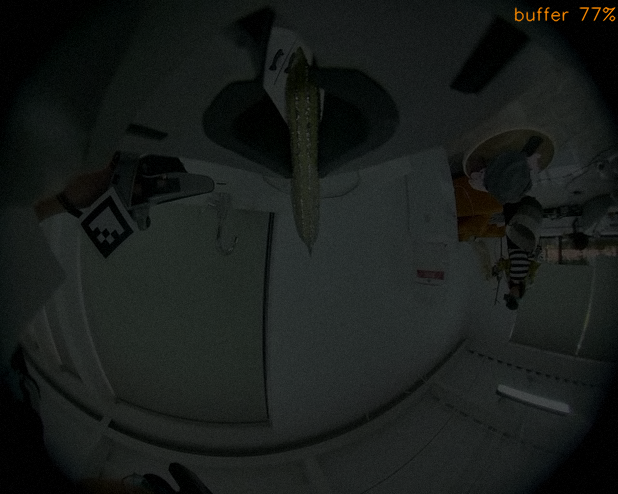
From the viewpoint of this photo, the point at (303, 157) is 0.089 m away.
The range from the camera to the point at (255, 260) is 0.802 m.
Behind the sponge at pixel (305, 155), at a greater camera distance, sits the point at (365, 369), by 0.848 m.
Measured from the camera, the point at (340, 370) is 0.849 m away.
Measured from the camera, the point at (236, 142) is 0.056 m away.
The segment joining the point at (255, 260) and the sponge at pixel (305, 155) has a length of 0.783 m.
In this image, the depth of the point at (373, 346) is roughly 0.946 m.
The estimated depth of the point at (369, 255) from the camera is 0.894 m.
